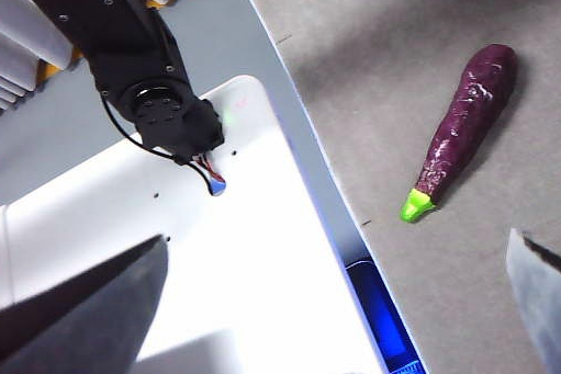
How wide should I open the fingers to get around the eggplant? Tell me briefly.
Maybe 1.5 inches.

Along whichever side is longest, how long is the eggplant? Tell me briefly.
Maybe 6.0 inches.

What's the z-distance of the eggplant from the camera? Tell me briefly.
About 15.9 inches from the camera.

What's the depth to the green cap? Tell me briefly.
About 15.9 inches.

